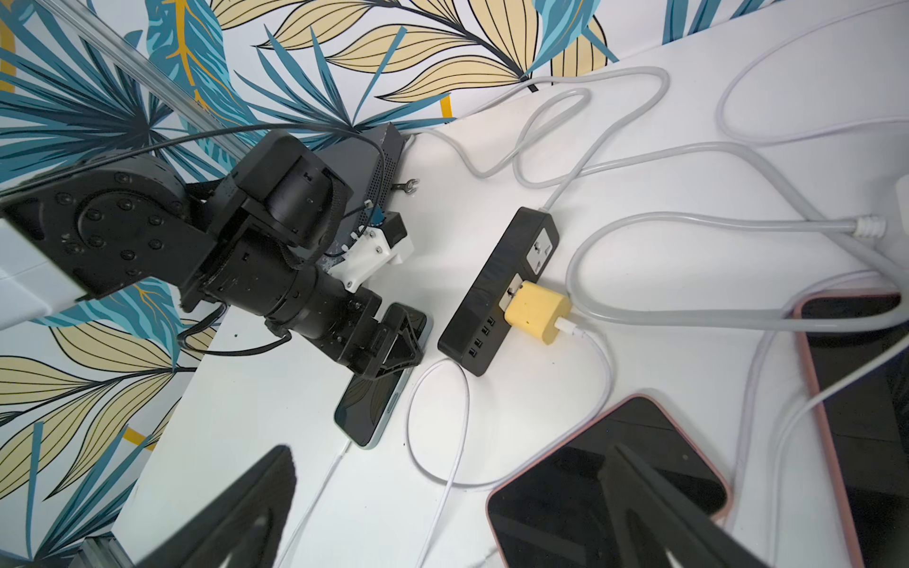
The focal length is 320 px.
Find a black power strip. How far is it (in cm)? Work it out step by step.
Location: (477, 328)
Endpoints: (457, 362), (547, 213)
Apparent span = √((547 − 457)² + (362 − 213)²) = 174 px
Actual span ≈ 15.3 cm
Depth = focal length × actual span / apparent span = 320 × 15.3 / 174 = 28.1 cm
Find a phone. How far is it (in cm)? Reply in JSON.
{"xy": [547, 513], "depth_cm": 22.6}
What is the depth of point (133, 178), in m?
0.173
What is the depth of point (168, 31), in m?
0.554
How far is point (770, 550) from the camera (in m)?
0.177
